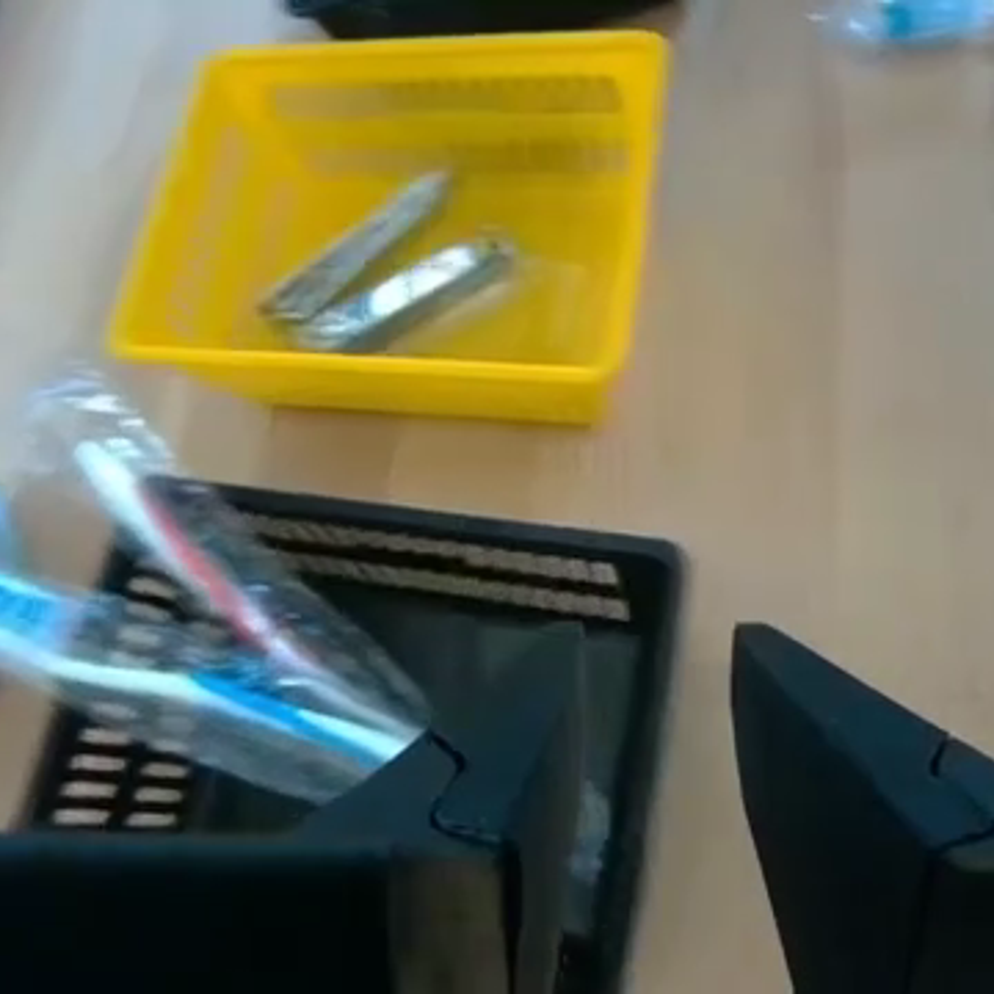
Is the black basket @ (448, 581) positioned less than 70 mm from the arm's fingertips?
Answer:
No.
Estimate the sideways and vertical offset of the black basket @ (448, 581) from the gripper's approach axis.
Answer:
45 mm to the left and 51 mm down.
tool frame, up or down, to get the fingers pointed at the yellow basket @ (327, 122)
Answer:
Up.
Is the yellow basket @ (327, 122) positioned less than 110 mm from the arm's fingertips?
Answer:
No.
